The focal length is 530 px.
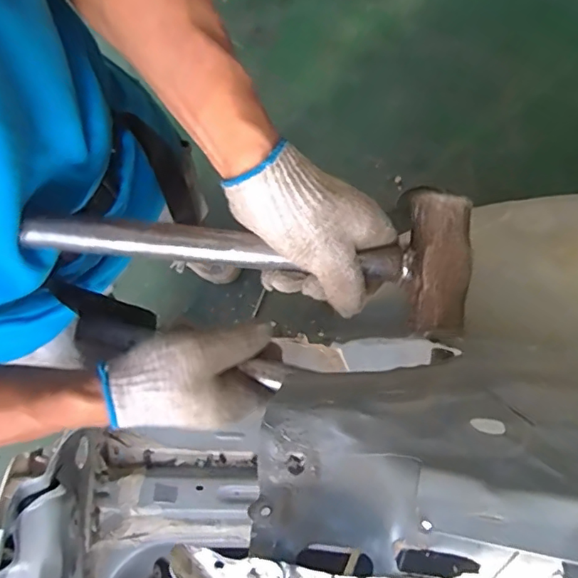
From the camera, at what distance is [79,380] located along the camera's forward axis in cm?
38.2

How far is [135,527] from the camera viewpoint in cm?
82.6

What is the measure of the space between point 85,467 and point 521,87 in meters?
1.427

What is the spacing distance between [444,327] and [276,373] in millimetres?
130

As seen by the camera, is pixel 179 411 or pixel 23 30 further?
pixel 179 411

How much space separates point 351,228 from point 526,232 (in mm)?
372

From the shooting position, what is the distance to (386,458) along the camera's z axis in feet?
0.925

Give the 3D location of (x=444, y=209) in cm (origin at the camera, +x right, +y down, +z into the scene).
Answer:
(11.4, -5.8, 38.6)

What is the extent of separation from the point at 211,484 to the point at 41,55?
0.678m

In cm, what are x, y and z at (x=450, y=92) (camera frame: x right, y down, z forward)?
(45.4, -55.4, 148.1)

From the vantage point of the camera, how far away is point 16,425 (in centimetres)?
37.3

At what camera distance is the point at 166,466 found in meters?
0.840

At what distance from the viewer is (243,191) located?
348 mm

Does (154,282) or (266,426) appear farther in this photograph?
(154,282)

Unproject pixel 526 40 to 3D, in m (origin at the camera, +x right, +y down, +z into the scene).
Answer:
(0.688, -0.721, 1.527)

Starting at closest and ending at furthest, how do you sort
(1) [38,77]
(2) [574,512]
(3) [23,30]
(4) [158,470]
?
1. (2) [574,512]
2. (3) [23,30]
3. (1) [38,77]
4. (4) [158,470]

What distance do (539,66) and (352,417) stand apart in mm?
1568

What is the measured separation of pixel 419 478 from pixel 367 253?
0.552 feet

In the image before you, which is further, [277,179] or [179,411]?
[179,411]

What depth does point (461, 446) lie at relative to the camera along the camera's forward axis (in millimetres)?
280

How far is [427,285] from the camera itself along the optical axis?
38.5 cm

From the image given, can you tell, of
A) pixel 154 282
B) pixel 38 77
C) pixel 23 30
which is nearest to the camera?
pixel 23 30

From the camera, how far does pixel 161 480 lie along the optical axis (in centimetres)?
82.4
